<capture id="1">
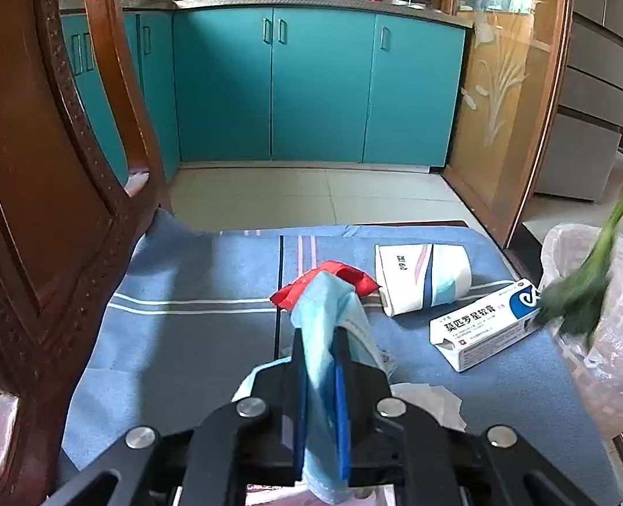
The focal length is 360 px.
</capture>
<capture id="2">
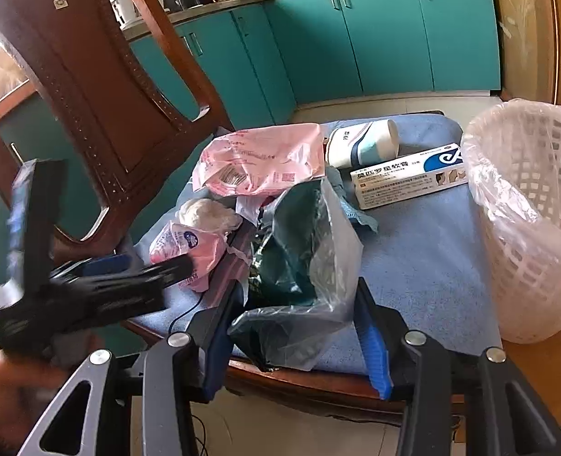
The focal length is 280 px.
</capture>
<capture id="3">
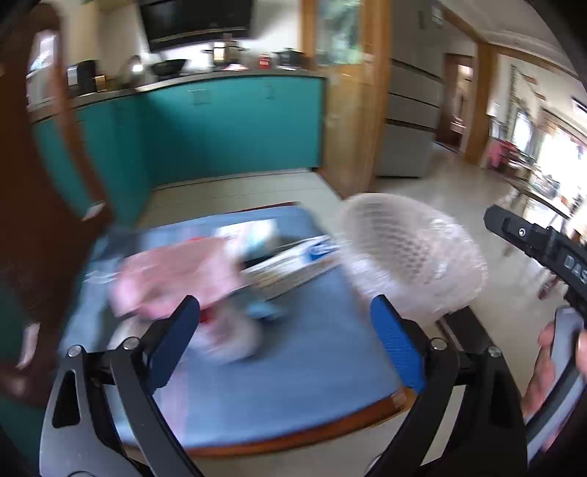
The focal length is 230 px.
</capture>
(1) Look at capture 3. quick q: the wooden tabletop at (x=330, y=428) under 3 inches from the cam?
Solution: no
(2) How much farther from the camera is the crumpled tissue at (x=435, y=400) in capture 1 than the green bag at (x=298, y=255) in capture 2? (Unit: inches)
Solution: 3.3 inches
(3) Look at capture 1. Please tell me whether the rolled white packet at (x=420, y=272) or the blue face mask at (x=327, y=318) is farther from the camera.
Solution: the rolled white packet
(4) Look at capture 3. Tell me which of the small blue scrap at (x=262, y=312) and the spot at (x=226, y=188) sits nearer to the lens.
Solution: the small blue scrap at (x=262, y=312)
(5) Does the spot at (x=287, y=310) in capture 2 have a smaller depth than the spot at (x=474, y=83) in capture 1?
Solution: yes
